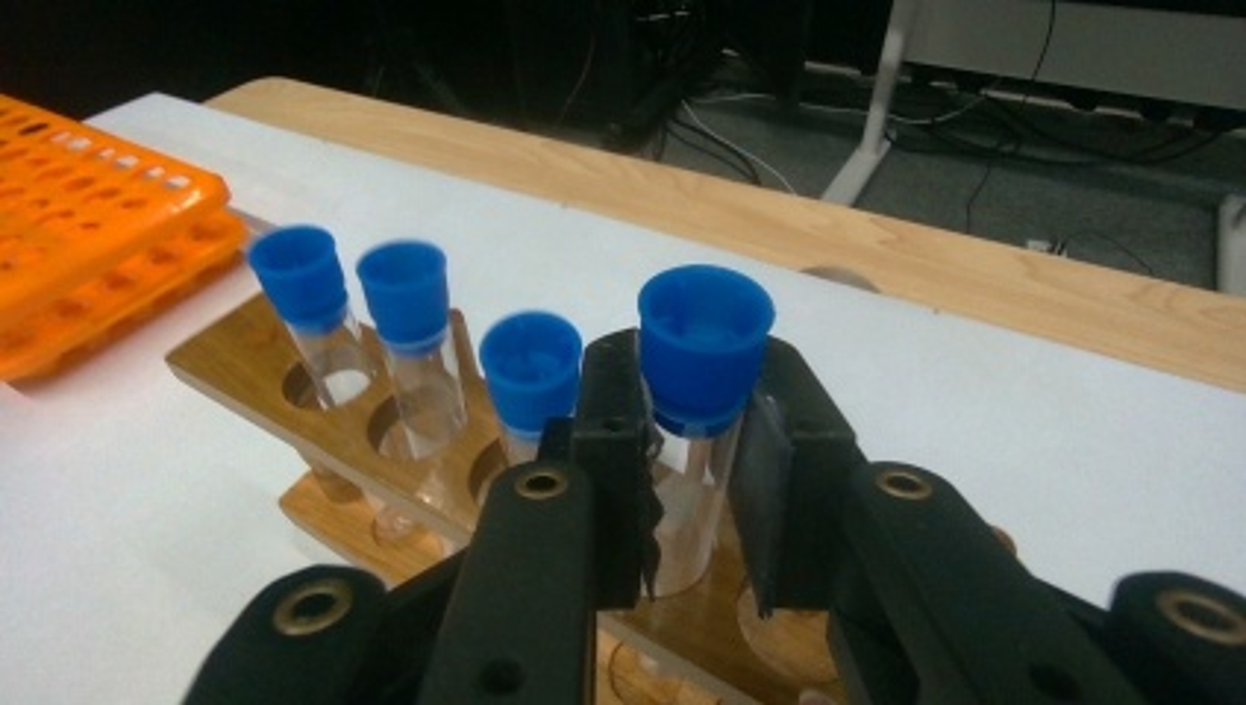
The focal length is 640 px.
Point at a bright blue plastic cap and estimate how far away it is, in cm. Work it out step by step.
Location: (292, 257)
Endpoints: (280, 230), (333, 328)
Apparent size = √((333 - 280)² + (328 - 230)²) = 111 px
Actual size ≈ 2.2 cm
Distance = focal length · actual size / apparent size = 640 · 2.2 / 111 = 12.7 cm
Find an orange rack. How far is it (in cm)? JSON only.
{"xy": [119, 227], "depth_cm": 28.1}
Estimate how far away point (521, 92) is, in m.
1.513
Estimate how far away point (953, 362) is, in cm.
26.4
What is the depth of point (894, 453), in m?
0.234
